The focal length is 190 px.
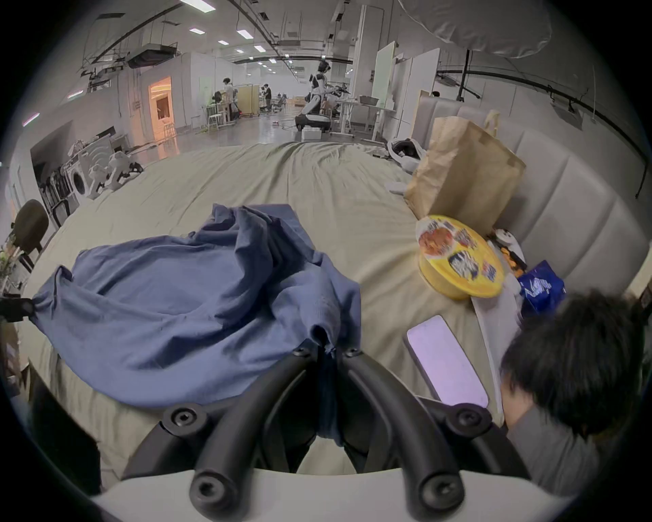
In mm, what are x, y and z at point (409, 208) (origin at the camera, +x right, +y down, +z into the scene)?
(212, -134, 452)

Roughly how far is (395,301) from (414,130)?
97.8 cm

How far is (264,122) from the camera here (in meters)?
4.24

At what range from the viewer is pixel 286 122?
418.8cm

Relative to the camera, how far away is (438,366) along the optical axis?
196mm

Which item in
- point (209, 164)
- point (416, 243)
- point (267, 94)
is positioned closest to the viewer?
point (416, 243)

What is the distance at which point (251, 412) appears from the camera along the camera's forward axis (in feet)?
0.16

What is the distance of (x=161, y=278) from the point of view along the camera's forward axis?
221 mm

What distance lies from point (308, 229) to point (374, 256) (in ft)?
0.43

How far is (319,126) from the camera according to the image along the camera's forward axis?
3202 mm

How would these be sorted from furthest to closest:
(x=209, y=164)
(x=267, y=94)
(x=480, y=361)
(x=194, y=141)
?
(x=267, y=94), (x=194, y=141), (x=209, y=164), (x=480, y=361)

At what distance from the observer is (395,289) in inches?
11.01

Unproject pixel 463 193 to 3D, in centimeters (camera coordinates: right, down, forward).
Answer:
(29.4, -14.5, 32.8)

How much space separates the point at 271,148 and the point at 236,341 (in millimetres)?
827

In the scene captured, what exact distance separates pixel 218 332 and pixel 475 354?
344mm

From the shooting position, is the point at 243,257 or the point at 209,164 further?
the point at 209,164

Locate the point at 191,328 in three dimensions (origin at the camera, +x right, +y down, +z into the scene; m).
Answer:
(-0.150, 0.075, 0.173)

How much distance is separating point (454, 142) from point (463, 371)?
15.07 inches

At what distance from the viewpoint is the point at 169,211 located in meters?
0.37

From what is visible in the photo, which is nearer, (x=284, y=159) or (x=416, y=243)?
(x=416, y=243)

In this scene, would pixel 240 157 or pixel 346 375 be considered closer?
pixel 346 375

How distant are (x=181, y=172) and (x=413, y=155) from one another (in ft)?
3.04

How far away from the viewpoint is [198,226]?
33.7 centimetres
